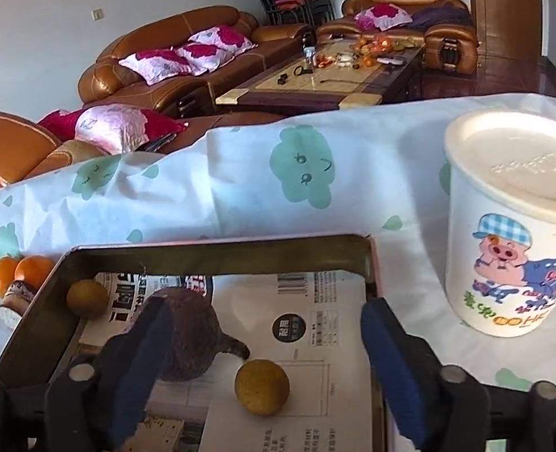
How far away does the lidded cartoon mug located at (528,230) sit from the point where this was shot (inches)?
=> About 4.3 in from the camera.
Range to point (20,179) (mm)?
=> Around 928 mm.
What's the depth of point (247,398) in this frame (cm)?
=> Close to 14.6 cm.
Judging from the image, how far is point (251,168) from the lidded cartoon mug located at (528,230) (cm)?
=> Roughly 18.4 cm.
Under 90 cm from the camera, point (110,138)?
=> no
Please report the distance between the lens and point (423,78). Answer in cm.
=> Point (423,78) sits about 277.8 cm away.
